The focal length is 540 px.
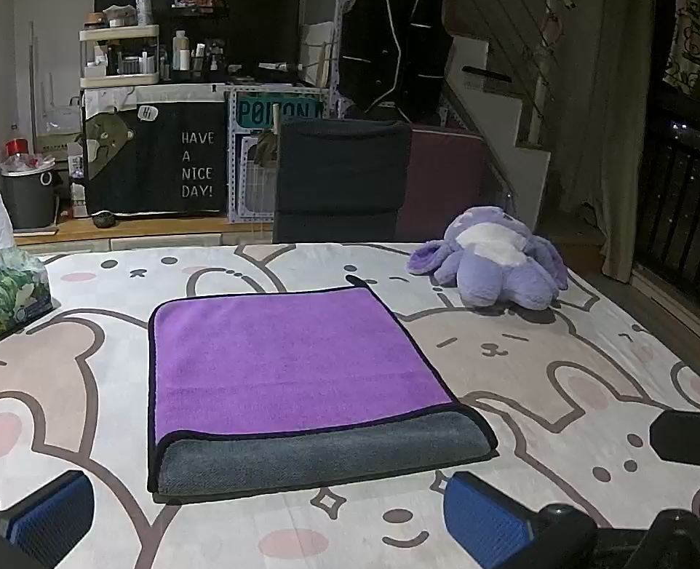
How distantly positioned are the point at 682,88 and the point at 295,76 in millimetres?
1748

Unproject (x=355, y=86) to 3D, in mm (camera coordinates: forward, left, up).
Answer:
(2164, -42, 822)

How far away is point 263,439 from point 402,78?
6.696ft

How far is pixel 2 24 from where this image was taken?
6.016ft

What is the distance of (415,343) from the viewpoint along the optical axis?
0.62 m

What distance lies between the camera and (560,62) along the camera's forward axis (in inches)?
108.87

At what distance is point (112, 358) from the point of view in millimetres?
526

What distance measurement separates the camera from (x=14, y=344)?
0.52 m

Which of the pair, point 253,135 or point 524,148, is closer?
point 253,135

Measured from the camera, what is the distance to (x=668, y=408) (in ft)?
1.88

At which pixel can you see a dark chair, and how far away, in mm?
(343, 183), 1481 mm

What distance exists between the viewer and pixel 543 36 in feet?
7.67

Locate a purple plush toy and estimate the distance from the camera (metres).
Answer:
(496, 263), 0.722 metres

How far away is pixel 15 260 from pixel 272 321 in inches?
12.44

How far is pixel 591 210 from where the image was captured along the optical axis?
3227 mm

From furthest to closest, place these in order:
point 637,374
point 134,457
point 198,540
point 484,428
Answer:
1. point 637,374
2. point 484,428
3. point 134,457
4. point 198,540

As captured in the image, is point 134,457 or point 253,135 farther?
point 253,135

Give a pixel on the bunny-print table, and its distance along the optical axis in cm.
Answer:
[343, 554], 35.2 cm

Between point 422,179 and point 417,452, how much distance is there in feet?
6.09

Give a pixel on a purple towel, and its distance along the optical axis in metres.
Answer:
(292, 365), 0.551 metres

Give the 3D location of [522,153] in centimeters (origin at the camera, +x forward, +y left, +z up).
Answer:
(258.3, -87.3, 66.1)
